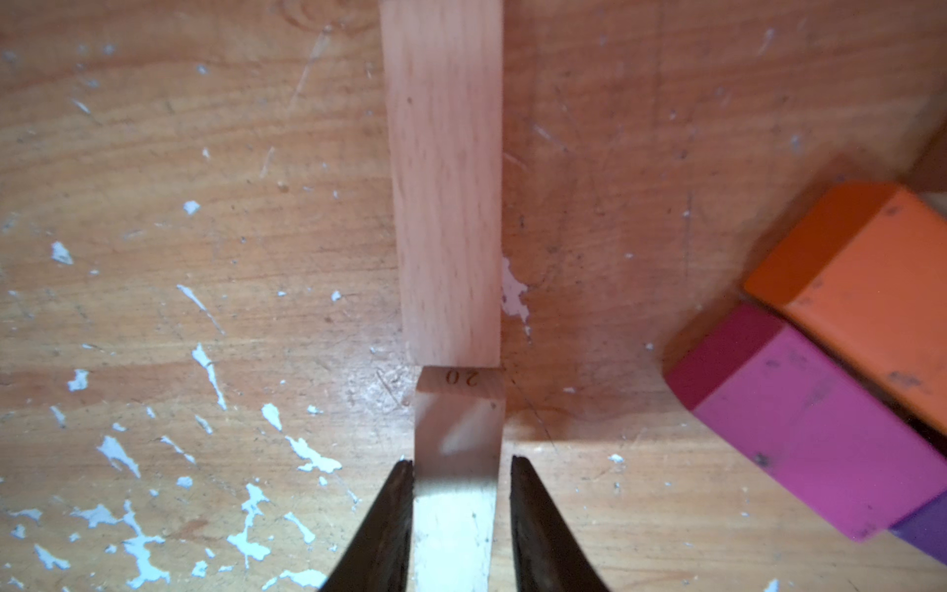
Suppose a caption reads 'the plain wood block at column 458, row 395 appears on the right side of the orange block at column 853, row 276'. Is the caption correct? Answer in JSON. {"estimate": "no"}
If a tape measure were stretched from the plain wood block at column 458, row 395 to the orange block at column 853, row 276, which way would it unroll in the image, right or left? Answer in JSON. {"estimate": "right"}
